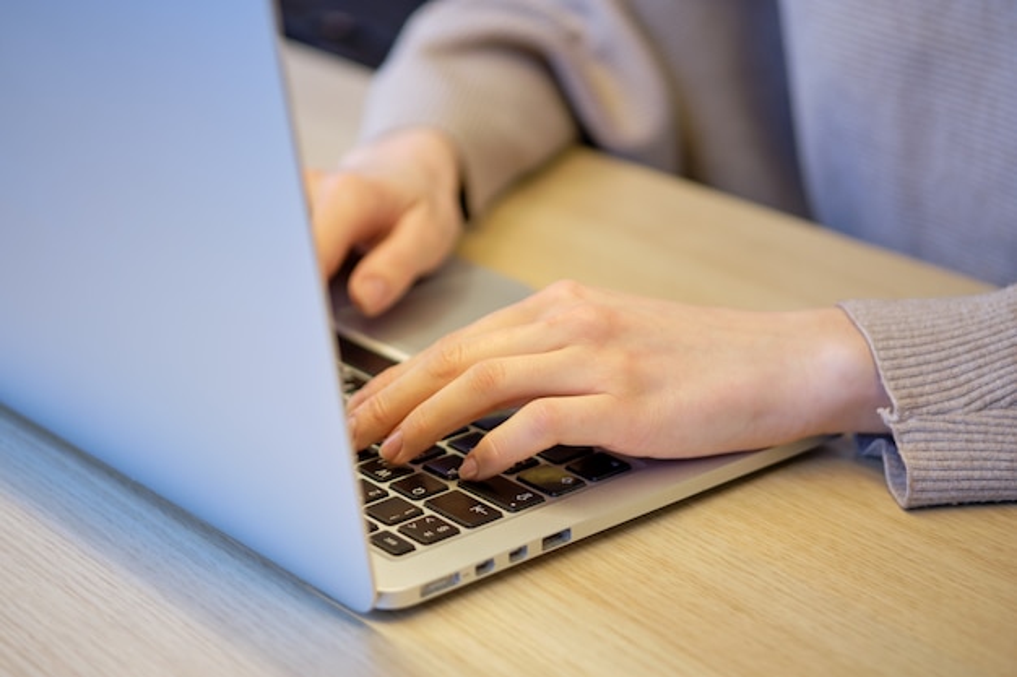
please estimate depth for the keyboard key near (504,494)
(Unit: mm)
663 mm

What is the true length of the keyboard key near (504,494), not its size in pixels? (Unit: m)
0.027 m

